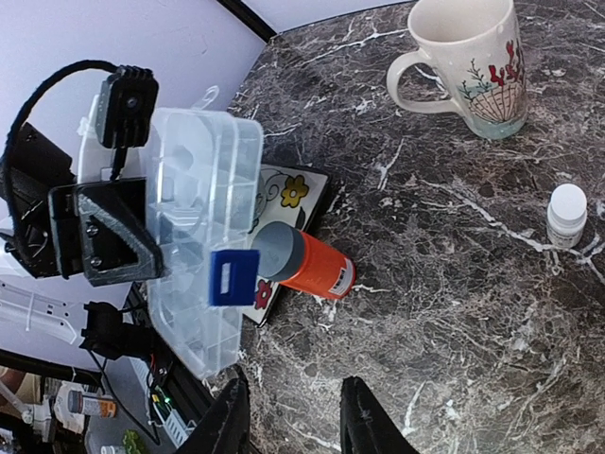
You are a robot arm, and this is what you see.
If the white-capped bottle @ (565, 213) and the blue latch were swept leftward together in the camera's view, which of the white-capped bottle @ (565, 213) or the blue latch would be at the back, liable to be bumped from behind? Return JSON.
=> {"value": "the white-capped bottle"}
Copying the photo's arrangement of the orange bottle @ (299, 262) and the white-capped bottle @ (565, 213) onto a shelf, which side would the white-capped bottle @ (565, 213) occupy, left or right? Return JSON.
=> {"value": "right"}
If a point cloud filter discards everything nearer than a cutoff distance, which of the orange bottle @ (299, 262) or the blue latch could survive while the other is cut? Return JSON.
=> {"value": "the orange bottle"}
